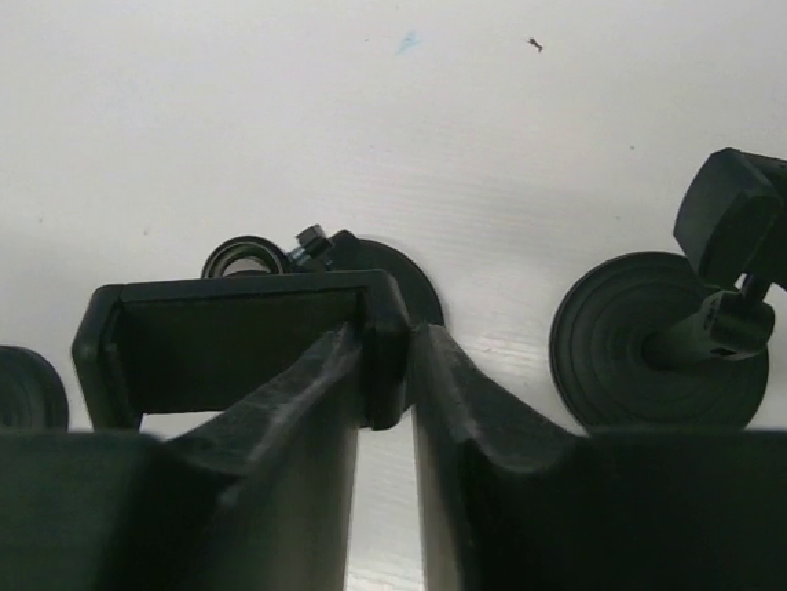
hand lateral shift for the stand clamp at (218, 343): Left by 1.6 inches.
